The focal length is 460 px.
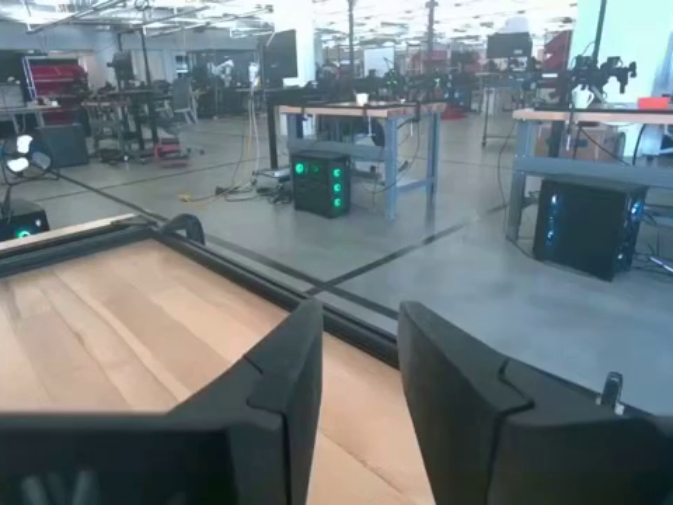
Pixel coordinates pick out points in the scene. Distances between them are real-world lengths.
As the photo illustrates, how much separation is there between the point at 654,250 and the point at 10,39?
19.321ft

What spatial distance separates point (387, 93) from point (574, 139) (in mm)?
1419

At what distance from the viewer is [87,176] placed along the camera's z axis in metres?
4.848

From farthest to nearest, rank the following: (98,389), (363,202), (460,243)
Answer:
(363,202) > (460,243) > (98,389)

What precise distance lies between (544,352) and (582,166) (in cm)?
139.8

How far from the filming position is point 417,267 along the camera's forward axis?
2.729m

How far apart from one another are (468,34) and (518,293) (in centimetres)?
293.5

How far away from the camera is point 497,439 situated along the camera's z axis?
0.204 ft

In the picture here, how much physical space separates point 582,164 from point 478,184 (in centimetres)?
154.3

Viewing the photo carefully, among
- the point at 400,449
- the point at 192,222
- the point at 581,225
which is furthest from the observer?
the point at 581,225

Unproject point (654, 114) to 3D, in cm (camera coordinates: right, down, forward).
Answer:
(155.2, -67.6, 226.2)

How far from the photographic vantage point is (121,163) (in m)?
5.174

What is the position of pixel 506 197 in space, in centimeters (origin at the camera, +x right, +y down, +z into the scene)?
(144.3, -47.2, 391.2)

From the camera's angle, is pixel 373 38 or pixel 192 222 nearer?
pixel 192 222

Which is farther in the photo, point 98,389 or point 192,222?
point 192,222

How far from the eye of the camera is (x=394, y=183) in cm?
359.5

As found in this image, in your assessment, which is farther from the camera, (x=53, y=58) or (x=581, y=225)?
(x=53, y=58)

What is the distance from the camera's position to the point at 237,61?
4.957m

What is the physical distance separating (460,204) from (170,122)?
332.3 centimetres

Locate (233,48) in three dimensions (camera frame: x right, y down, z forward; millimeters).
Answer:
(-1137, -2246, 4929)

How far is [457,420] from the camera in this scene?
75 millimetres

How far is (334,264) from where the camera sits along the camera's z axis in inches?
111.24

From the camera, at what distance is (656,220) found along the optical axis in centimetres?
289.4
